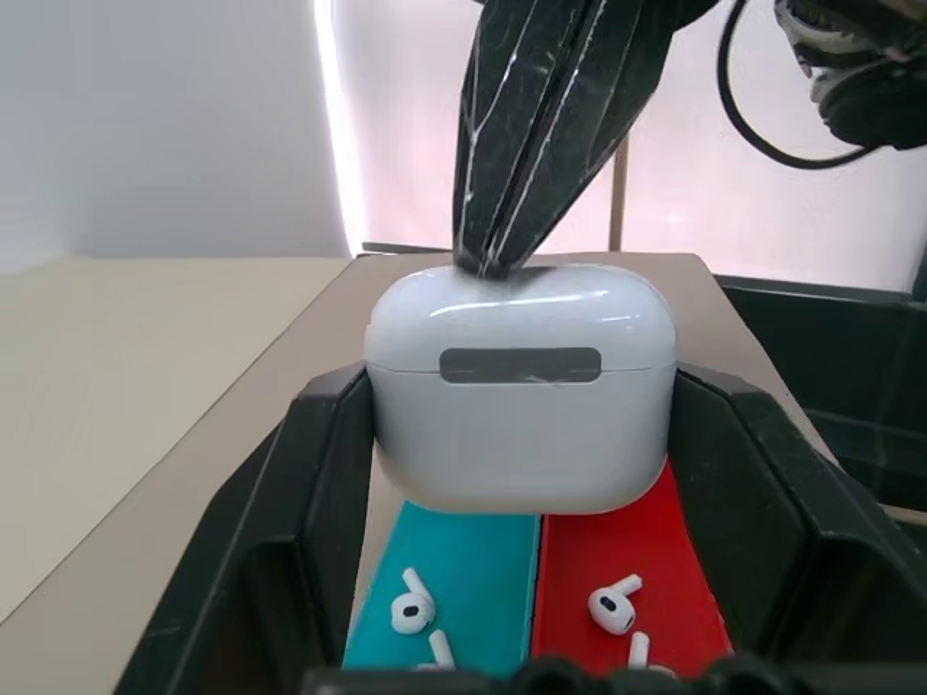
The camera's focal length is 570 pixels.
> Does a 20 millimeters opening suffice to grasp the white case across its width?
No.
